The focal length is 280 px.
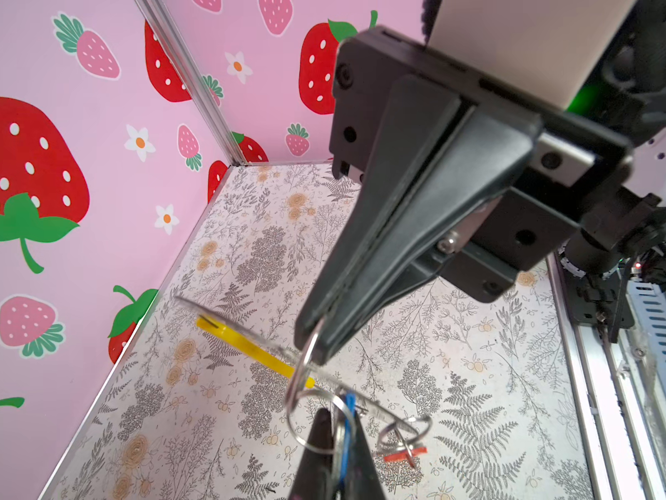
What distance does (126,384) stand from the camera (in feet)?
1.587

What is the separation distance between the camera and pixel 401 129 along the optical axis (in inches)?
3.23

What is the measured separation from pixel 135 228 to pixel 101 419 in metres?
0.324

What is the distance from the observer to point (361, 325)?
0.272 ft

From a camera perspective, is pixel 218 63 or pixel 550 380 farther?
pixel 218 63

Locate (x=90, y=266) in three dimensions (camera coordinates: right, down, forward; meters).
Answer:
(-0.423, 0.026, 0.495)

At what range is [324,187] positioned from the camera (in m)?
0.662

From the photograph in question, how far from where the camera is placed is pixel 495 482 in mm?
310

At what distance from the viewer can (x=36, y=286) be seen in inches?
16.82

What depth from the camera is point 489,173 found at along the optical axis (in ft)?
0.248

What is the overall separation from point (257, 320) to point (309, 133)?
0.465 m

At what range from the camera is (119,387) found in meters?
0.484

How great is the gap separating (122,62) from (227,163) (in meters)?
0.303

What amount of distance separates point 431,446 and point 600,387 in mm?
223

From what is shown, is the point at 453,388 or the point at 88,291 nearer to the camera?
the point at 453,388

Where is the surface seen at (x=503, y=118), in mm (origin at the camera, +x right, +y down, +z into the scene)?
(49, -35, 80)

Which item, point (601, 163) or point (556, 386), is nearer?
point (601, 163)

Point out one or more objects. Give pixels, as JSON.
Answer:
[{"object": "red-tagged key", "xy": [404, 453]}, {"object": "yellow segment", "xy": [249, 344]}]
